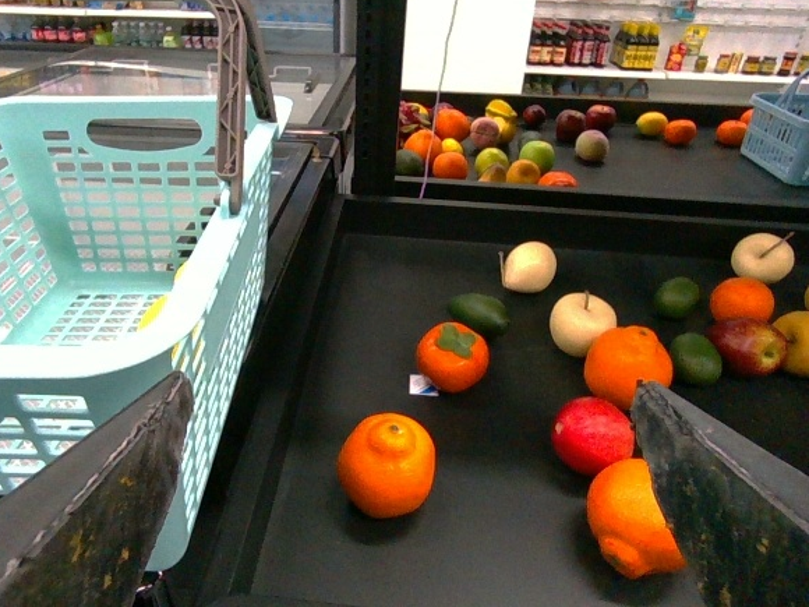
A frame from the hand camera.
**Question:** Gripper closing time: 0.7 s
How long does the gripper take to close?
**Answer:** 0.7 s

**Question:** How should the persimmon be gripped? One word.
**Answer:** Gently

**Question:** How much farther forward along the gripper's pointing direction is the knobbly orange seen at column 387, row 462 than the fingertips?
**Answer:** approx. 26.6 centimeters

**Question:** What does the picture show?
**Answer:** A gripper's view of assorted fruit spread out on a black display surface, with a pale turquoise basket on the left and stocked shelves behind.

